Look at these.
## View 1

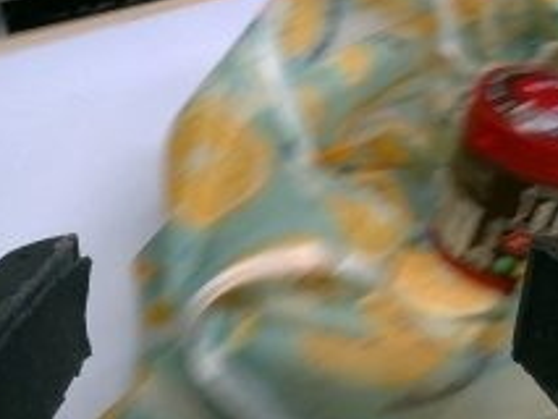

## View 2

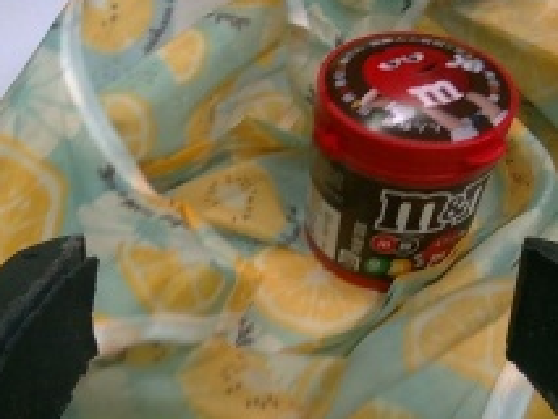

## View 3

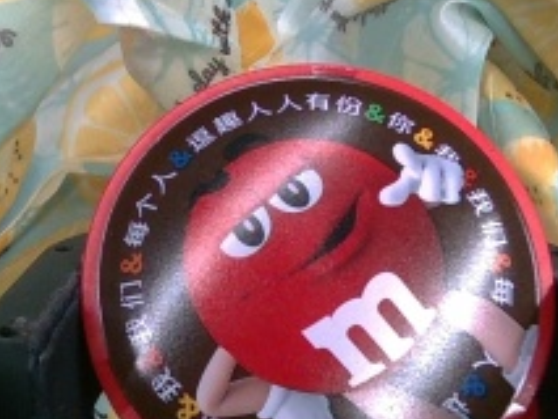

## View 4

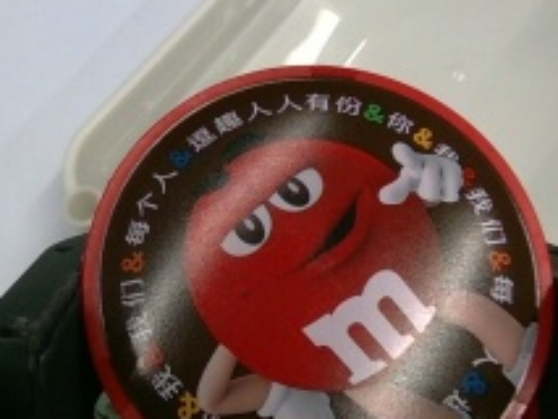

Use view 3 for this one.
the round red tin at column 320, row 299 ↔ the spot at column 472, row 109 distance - 0.091 metres.
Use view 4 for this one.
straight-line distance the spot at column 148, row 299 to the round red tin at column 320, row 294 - 0.023 metres.
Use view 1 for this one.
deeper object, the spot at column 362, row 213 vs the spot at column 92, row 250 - The spot at column 92, row 250.
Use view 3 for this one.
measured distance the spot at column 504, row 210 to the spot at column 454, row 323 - 0.017 metres.
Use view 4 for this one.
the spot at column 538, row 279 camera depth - 0.078 metres.
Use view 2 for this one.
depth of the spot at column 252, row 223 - 0.230 metres.
